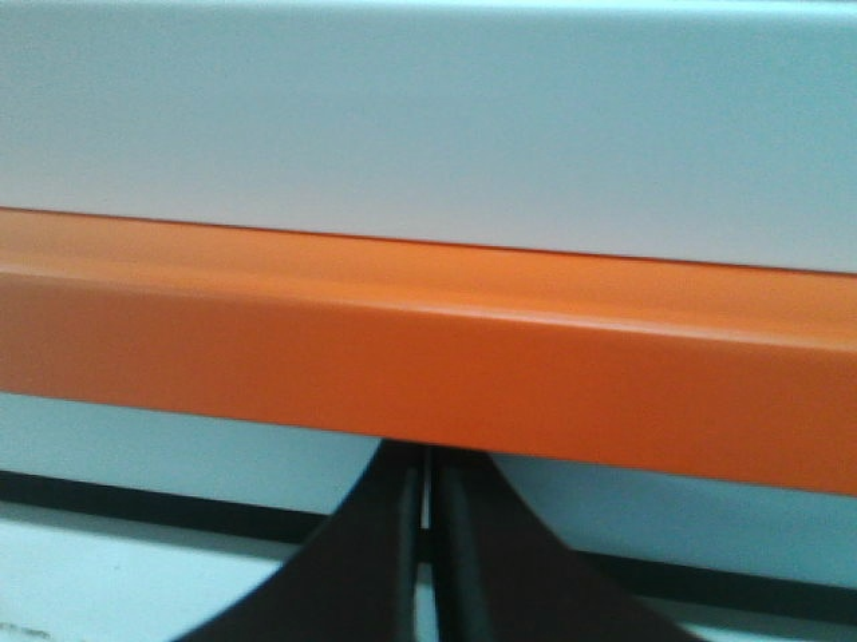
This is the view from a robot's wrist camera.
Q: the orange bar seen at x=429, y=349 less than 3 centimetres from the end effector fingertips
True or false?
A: false
